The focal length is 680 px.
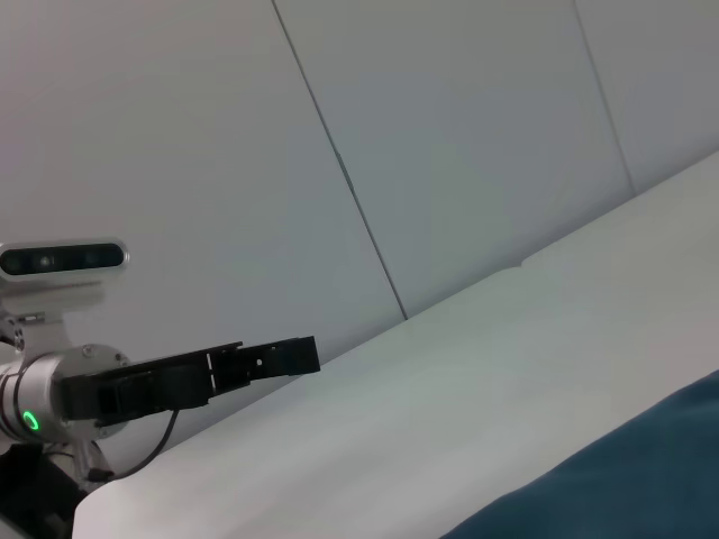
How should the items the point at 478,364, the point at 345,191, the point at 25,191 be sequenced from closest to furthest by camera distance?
1. the point at 478,364
2. the point at 25,191
3. the point at 345,191

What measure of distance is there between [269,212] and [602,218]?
1.477ft

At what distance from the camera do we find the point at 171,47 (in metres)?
0.769

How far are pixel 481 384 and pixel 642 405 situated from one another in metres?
0.161

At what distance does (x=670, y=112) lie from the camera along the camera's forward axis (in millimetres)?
988

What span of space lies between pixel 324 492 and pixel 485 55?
59.9cm

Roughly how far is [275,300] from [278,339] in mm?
49

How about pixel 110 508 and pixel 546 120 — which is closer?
pixel 110 508

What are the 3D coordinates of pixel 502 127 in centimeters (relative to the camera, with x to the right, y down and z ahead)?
(18.2, -19.4, 91.0)

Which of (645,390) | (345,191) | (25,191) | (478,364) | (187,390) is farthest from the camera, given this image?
(345,191)

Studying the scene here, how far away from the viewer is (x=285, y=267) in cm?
84.7

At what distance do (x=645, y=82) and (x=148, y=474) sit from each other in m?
0.825

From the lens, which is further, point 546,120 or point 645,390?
point 546,120

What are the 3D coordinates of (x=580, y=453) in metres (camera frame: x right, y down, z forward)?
(0.137, 0.116, 0.440)

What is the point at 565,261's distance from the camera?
0.828m

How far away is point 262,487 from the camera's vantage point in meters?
0.601

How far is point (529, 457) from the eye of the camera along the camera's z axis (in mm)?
475

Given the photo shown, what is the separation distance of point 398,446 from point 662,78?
27.74 inches

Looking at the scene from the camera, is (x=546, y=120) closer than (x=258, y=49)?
No

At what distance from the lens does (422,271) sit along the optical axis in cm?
90.3

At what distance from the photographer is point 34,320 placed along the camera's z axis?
0.407 metres

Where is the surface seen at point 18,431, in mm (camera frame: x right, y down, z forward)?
(-187, 86, 371)

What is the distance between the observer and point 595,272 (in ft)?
2.474
